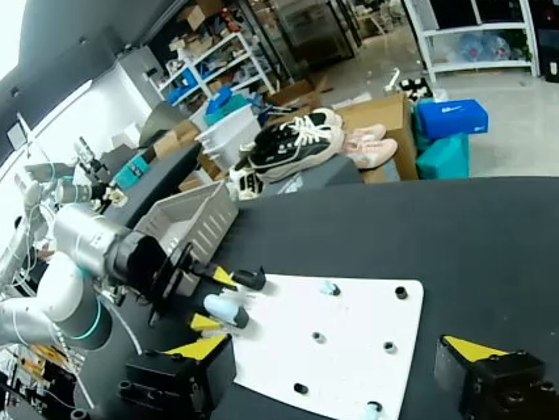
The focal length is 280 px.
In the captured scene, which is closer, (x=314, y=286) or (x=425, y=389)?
(x=425, y=389)

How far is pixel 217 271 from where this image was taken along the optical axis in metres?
0.384

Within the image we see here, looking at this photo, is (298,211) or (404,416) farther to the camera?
(298,211)

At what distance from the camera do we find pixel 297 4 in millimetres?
3681

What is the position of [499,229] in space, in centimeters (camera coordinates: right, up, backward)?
(25.2, -1.7, -24.7)

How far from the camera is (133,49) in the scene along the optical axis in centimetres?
417.2

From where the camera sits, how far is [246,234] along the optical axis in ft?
1.727

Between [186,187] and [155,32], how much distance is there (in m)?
4.323

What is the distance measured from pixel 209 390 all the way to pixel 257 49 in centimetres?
374.7

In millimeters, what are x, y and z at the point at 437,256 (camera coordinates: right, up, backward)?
(178, -51, -274)

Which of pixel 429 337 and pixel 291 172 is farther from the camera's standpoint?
pixel 291 172

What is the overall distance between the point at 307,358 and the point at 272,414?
78mm

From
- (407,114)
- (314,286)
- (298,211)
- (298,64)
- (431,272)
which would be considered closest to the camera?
(431,272)

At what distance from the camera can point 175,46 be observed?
11.685 feet

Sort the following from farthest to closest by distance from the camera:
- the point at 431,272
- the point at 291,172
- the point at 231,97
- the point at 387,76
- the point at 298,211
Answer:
the point at 387,76 > the point at 231,97 > the point at 291,172 > the point at 298,211 > the point at 431,272

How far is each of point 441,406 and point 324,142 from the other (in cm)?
73.0

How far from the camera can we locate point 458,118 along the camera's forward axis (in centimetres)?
103.1

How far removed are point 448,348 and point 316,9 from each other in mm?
5027

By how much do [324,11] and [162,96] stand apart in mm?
3276

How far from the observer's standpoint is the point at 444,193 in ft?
1.096

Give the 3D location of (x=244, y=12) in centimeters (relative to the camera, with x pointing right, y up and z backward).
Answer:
(-55.3, 238.2, -272.6)

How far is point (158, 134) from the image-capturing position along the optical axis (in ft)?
12.074

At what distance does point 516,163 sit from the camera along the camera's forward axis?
113.6 centimetres
